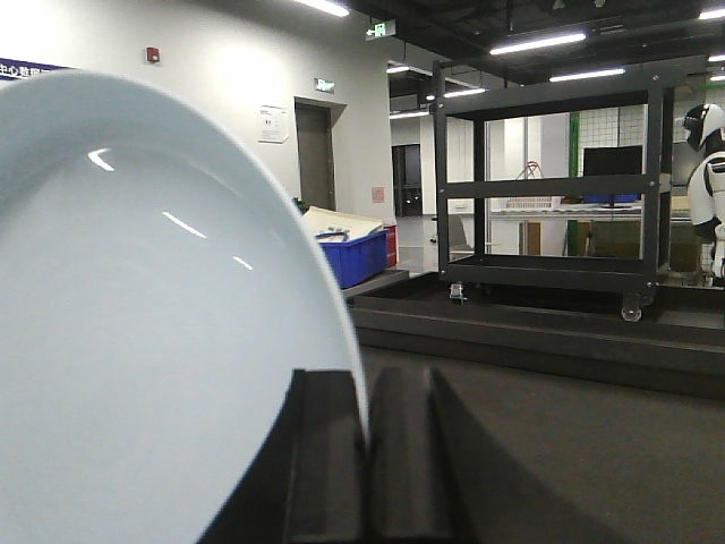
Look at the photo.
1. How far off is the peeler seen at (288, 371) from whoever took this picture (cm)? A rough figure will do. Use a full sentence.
I can't spot any peeler.
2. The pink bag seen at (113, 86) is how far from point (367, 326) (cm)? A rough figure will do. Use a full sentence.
I don't see a pink bag.
3. From the camera, how far is the black wheeled rack seen at (549, 187) (cm)? A rough figure will do. Use a full sentence.
The distance from the camera to the black wheeled rack seen at (549, 187) is 165 cm.
4. Find a white plate. Give the pixel, then the depth in cm.
(148, 329), 16 cm
5. At what distance from the camera does point (167, 326) appear (cm)? A rough figure will do. Use a full sentence.
The distance between the lens and point (167, 326) is 16 cm.
6. Which of point (229, 271) or point (372, 285) is the shorter distance from the camera? Use a full sentence.
For point (229, 271) versus point (372, 285), closer to the camera is point (229, 271).
